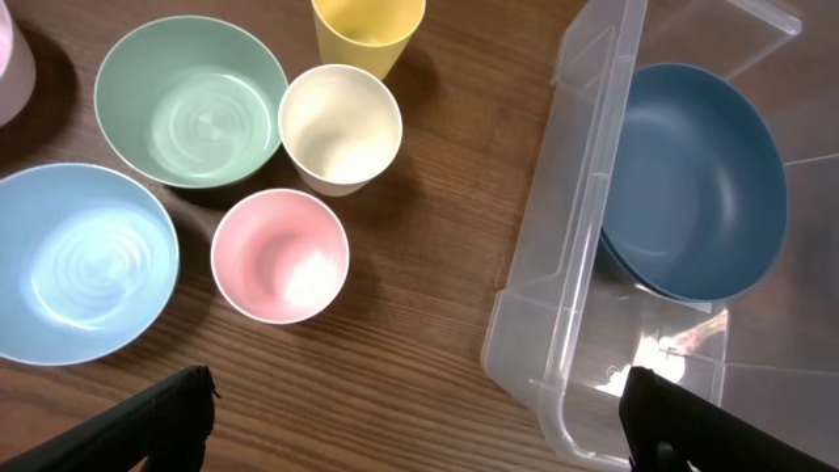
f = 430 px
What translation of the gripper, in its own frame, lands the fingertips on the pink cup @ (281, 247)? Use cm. 10.3 cm left; 7.3 cm down; 20.8 cm forward.
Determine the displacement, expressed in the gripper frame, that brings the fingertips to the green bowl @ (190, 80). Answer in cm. 17.5 cm left; 3.8 cm up; 26.9 cm forward.
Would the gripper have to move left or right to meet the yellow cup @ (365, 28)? Left.
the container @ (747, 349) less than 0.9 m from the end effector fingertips Yes.
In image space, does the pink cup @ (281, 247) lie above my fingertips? Yes.
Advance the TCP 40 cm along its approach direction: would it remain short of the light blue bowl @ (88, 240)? No.
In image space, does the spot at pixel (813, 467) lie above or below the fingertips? Below.
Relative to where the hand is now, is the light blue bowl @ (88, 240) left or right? Left.
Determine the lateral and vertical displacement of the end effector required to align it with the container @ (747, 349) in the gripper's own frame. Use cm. 31.2 cm right; 20.1 cm down.
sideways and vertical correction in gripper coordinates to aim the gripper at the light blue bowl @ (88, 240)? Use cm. 23.0 cm left; 5.9 cm down.
